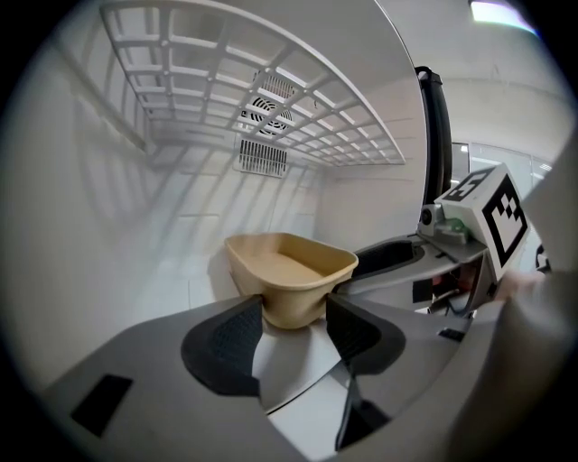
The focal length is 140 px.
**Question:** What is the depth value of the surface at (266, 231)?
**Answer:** Approximately 25.4 cm

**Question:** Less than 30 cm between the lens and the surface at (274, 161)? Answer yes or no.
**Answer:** Yes

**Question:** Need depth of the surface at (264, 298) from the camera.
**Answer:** Approximately 9.2 cm

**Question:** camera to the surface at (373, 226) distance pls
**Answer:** Approximately 24.7 cm

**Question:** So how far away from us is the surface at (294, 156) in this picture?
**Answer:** Approximately 25.1 cm

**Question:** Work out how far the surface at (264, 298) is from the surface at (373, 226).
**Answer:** Approximately 24.5 cm

